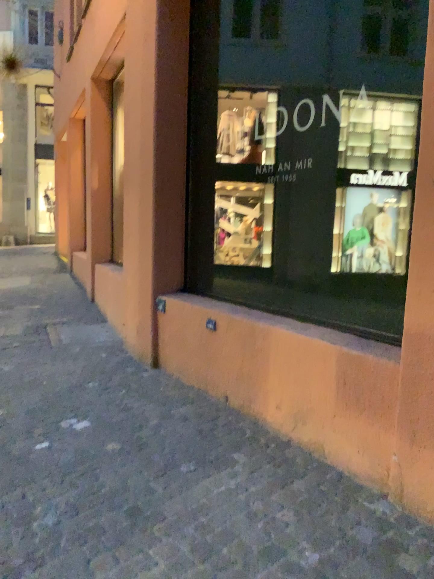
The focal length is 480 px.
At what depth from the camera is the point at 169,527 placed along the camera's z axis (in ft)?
6.78

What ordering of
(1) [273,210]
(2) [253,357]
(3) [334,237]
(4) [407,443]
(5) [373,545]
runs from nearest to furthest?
(5) [373,545]
(4) [407,443]
(3) [334,237]
(2) [253,357]
(1) [273,210]

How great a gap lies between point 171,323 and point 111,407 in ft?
2.85

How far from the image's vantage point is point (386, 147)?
2539 mm

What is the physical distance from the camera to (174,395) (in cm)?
356

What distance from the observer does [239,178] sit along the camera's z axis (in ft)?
11.8

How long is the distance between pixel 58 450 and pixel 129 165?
263 centimetres

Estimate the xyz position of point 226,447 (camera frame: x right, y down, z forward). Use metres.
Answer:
(0.06, 0.94, 2.73)

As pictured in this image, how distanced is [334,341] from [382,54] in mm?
1539

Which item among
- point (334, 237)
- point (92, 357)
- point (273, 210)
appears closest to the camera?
point (334, 237)

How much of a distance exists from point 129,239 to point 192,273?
2.51 feet

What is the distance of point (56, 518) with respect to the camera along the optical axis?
2.13m

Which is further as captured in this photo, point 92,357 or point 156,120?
point 92,357

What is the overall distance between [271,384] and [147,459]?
2.82 feet

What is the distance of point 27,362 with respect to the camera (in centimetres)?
438

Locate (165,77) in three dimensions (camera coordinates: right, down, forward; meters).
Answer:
(-0.42, -1.68, 3.92)

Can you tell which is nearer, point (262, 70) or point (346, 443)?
point (346, 443)

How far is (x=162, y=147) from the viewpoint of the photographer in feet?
13.0

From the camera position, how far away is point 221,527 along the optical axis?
206 cm

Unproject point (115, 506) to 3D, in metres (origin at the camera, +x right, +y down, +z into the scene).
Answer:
(-0.46, 1.02, 2.20)

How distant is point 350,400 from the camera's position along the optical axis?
2.44 m

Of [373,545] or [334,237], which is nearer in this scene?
[373,545]

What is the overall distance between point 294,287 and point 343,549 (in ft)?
5.35
